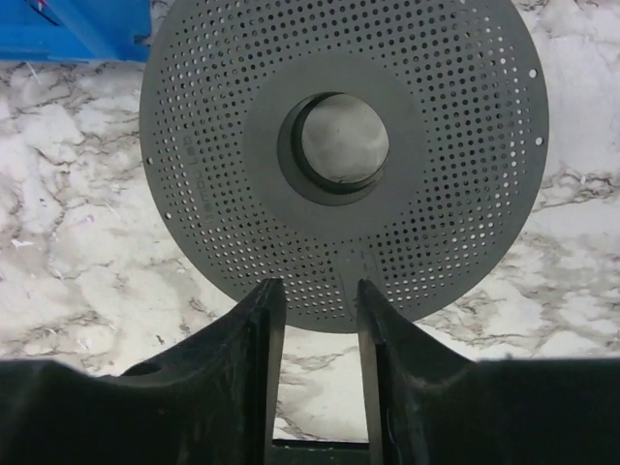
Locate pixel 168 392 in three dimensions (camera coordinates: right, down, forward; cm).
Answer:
(-1.9, 2.1, 5.6)

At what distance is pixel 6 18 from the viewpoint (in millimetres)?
279

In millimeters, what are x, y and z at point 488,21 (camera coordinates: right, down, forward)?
(76, -90, 174)

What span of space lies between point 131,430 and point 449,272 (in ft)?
0.601

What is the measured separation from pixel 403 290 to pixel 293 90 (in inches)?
4.49

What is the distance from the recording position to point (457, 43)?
7.04 inches

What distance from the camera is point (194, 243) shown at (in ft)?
0.762

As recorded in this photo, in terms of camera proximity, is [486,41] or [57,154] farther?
[57,154]

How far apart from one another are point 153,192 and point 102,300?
0.508 feet

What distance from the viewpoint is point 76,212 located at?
0.317 m

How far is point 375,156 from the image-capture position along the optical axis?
26.6 centimetres

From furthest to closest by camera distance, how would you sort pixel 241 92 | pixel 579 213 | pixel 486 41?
pixel 579 213, pixel 241 92, pixel 486 41

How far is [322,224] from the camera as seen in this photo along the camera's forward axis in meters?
0.216

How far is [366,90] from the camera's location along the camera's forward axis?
192mm

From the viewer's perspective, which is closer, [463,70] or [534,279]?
[463,70]

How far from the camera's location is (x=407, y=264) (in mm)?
213

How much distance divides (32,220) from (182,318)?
134mm
